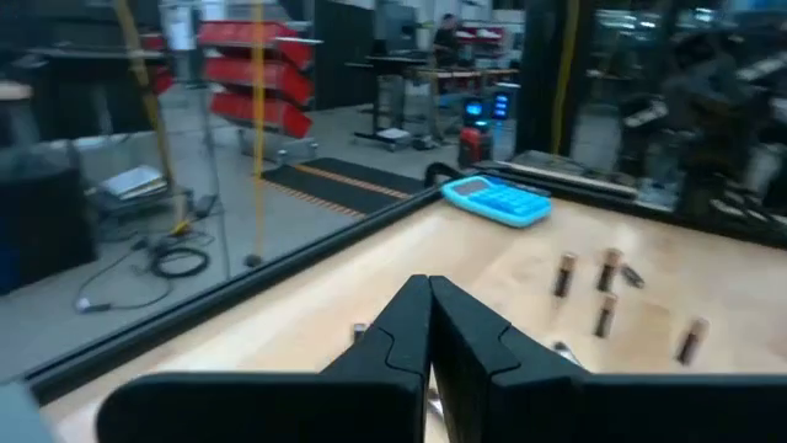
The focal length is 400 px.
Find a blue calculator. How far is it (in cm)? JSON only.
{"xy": [485, 196], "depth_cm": 63.3}
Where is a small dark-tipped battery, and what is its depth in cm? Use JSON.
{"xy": [612, 254], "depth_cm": 44.1}
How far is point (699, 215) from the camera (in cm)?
61.0
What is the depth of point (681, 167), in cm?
61.3
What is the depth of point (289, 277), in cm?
43.0
